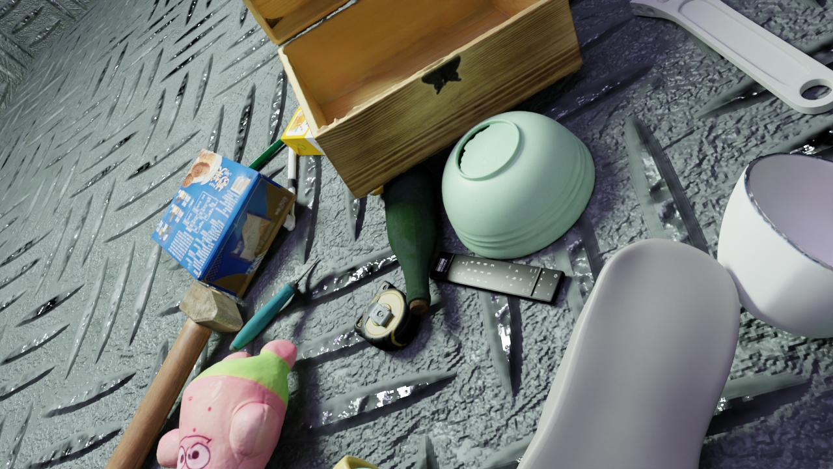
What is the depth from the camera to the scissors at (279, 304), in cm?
69.5
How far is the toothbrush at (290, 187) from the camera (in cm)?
84.3
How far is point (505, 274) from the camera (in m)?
0.55
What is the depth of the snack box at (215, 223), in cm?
82.8
